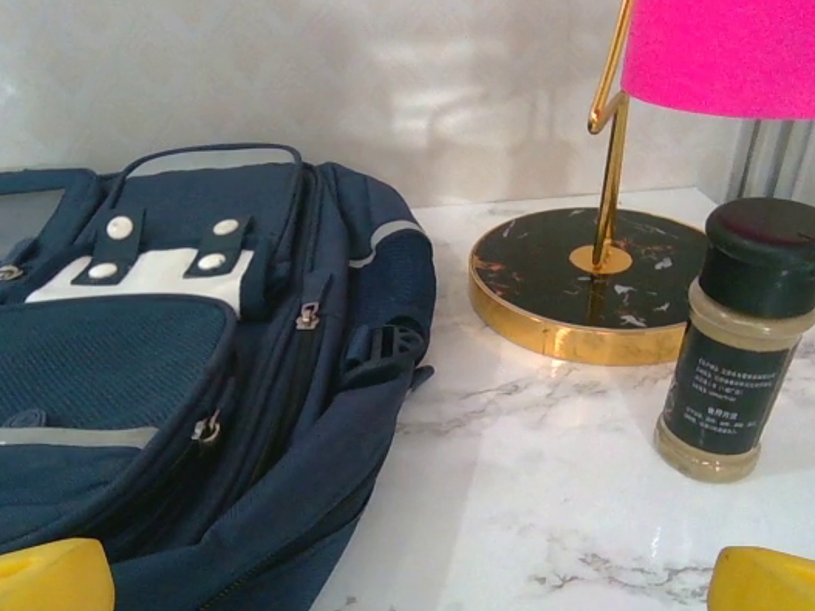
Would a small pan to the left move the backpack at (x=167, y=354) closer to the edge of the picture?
no
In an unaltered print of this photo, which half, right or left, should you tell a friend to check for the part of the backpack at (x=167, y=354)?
left
